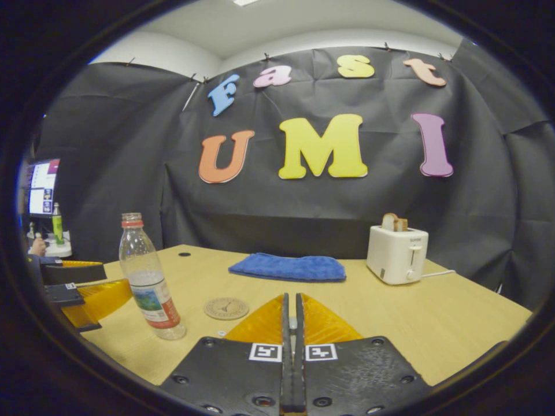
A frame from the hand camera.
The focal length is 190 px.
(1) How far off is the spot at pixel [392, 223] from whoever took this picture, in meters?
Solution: Estimated at 0.503 m.
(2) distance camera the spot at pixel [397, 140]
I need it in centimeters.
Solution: I'd say 58.3 cm.
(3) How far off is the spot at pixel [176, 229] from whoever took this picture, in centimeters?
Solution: Estimated at 98.5 cm.
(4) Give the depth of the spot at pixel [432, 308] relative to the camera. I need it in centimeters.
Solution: I'd say 23.9 cm.
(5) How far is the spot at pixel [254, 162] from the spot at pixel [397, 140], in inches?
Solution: Just about 25.5 in.
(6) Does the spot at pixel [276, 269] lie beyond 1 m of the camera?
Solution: no
